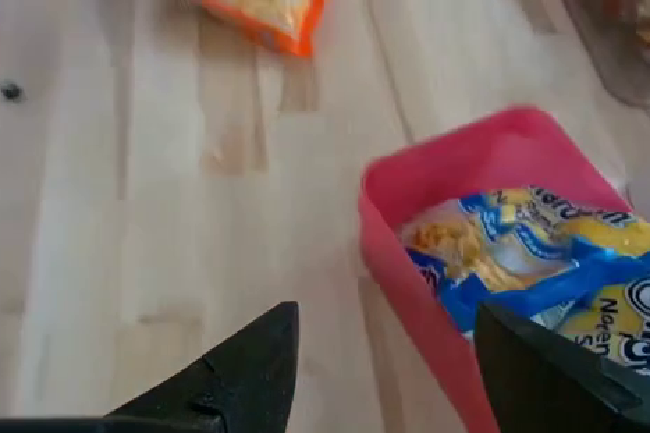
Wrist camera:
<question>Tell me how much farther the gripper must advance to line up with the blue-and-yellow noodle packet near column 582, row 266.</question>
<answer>7.9 cm.</answer>
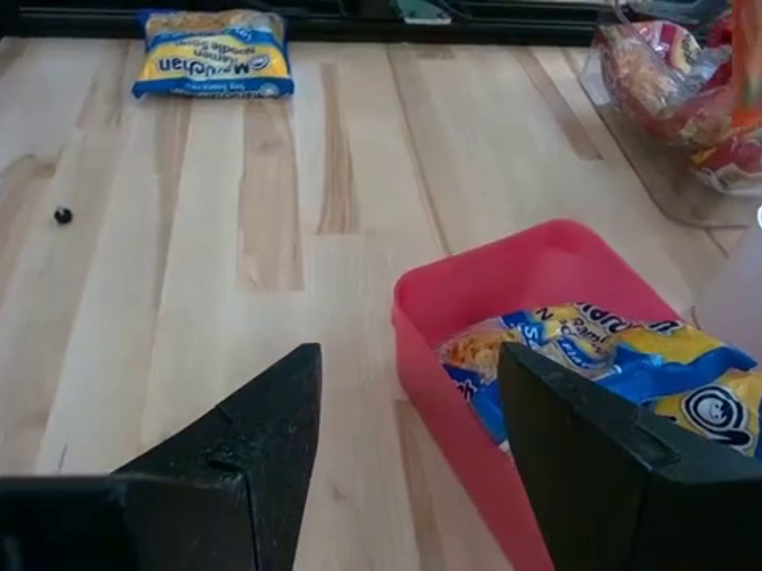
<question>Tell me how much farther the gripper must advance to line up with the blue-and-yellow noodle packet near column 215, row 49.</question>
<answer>39.8 cm.</answer>
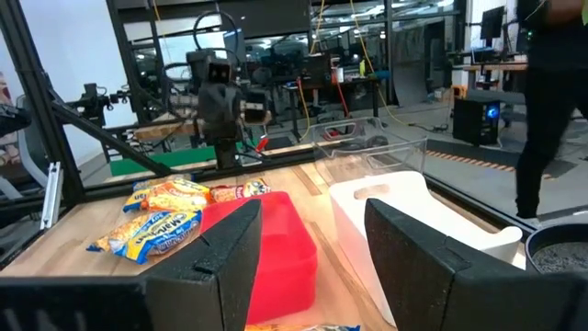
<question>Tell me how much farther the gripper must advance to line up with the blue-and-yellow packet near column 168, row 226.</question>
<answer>30.4 cm.</answer>
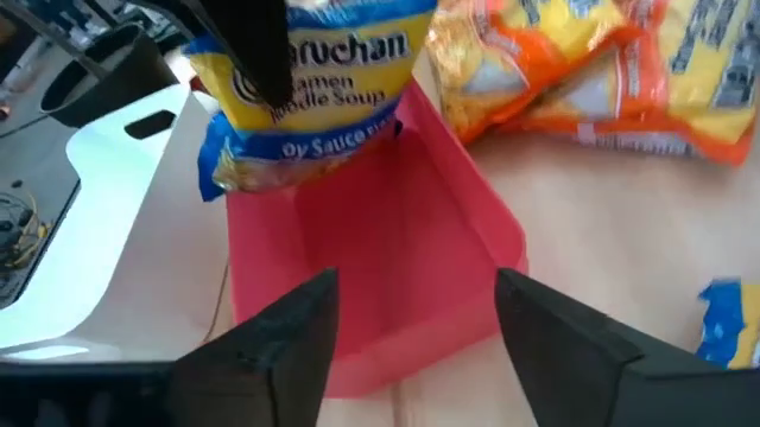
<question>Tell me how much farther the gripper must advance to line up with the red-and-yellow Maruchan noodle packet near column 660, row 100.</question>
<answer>9.7 cm.</answer>
